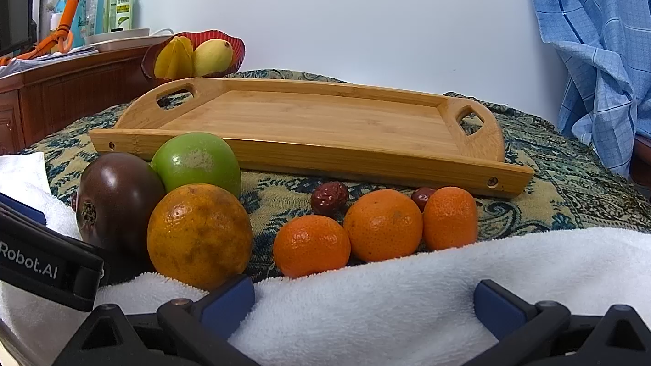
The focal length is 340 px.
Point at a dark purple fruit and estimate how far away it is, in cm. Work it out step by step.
Location: (328, 199)
Edges: (311, 199), (347, 199)
Span in the image = 347 - 311 = 36 px
Real span ≈ 2.3 cm
Depth = focal length * real span / span in the image = 340 * 2.3 / 36 = 21.7 cm
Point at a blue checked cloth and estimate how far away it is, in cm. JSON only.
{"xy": [624, 4], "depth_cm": 49.8}
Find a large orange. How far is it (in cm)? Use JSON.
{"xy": [199, 232], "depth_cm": 13.6}
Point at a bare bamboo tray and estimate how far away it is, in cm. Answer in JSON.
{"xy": [377, 135], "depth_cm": 31.9}
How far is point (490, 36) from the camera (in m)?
0.713
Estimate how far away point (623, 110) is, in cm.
47.8
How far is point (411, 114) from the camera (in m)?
0.401
